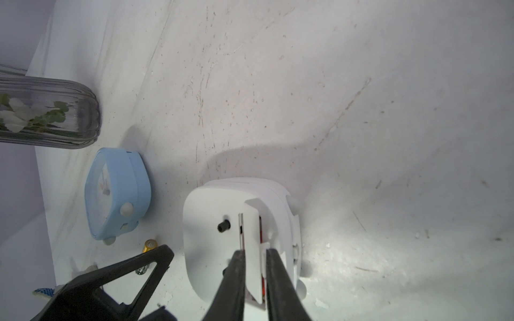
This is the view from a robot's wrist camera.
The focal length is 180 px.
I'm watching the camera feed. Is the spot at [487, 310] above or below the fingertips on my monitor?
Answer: below
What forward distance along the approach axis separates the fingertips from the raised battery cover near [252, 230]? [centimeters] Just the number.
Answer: 2.1
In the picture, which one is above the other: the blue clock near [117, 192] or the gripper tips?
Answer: the blue clock near [117, 192]
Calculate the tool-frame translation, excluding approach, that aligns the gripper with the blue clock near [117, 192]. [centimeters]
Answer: 14.6 left / 2.9 down
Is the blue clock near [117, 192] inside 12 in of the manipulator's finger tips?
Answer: yes
